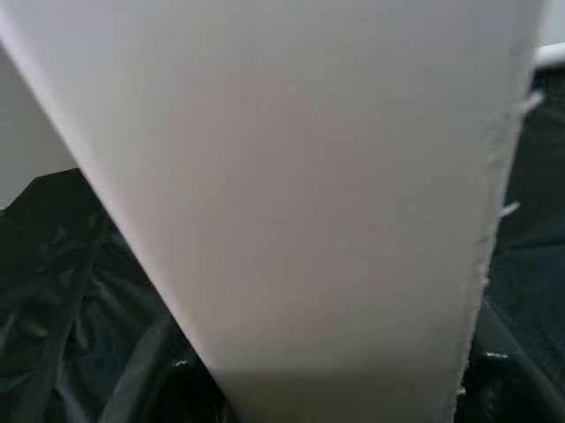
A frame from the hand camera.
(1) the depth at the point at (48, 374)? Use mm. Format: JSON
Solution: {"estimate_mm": 240}
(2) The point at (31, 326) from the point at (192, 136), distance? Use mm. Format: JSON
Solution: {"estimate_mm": 308}
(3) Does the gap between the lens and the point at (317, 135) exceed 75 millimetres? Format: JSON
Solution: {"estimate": false}
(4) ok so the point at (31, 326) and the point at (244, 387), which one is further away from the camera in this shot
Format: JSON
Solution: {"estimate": "point at (31, 326)"}
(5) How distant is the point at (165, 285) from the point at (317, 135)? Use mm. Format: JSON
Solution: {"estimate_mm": 32}
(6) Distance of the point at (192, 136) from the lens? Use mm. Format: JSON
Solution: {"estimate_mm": 47}
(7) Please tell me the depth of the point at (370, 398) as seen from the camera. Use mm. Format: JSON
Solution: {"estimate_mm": 61}
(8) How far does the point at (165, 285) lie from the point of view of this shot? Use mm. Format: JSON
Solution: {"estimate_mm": 55}
